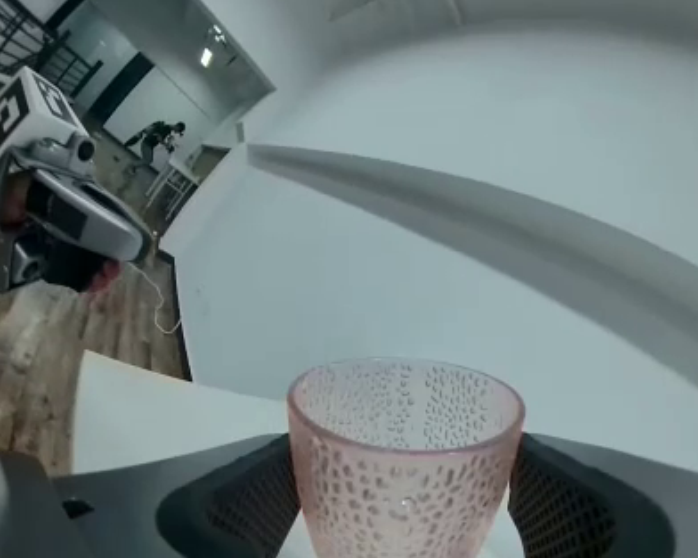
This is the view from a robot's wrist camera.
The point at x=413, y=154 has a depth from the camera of 93.4 centimeters.
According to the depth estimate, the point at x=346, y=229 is 121.1 centimeters from the camera.
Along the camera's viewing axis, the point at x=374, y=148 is 111.9 centimeters out.
